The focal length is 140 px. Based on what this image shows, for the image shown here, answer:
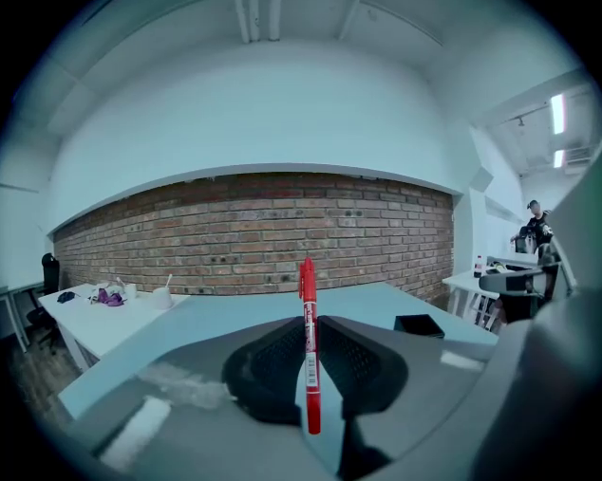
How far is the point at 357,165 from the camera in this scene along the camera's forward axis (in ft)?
2.13

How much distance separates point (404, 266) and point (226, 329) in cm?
106.0

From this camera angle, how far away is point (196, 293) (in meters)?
0.70

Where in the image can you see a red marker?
(308, 367)

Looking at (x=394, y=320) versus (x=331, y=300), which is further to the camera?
(x=331, y=300)

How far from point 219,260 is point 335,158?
2.601 feet

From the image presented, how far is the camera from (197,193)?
2.258 feet

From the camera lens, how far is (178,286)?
26.92 inches

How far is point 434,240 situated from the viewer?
2.840ft

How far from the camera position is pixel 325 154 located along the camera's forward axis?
0.63 meters

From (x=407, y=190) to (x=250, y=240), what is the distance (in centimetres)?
106.9

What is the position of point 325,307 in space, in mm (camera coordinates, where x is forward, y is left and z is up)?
(569, -102, -287)

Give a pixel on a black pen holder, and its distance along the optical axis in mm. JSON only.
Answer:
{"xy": [418, 325], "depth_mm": 250}

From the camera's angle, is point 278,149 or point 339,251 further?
point 339,251

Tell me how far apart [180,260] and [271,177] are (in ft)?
2.28

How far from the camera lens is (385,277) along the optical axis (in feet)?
2.69

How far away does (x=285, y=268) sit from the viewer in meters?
0.75

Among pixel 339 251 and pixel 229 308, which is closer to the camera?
pixel 229 308

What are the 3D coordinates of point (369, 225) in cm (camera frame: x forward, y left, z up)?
(79.9, -40.8, 9.2)
